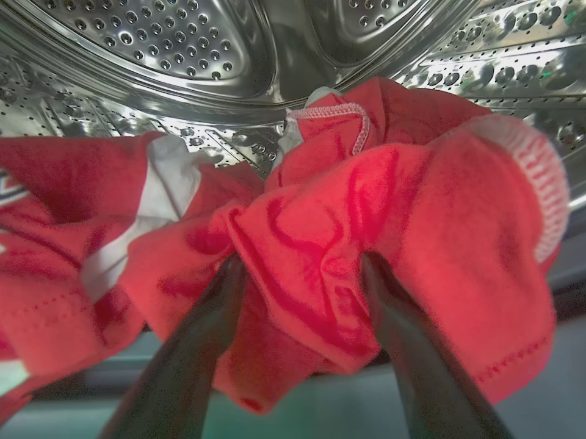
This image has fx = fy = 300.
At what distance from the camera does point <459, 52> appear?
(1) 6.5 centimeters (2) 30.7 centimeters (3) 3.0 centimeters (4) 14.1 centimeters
(2)

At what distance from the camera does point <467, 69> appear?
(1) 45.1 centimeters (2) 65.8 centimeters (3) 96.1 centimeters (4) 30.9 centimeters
(4)

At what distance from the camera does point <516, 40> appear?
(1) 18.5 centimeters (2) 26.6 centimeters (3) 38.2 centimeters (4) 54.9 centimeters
(2)

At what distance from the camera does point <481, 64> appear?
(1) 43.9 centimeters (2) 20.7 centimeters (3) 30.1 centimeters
(3)

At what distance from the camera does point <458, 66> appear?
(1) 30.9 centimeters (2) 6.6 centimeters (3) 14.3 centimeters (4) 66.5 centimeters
(1)

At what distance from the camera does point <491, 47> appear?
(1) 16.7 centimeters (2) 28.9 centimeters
(2)

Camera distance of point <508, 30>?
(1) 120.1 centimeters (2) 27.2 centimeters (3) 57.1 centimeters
(2)

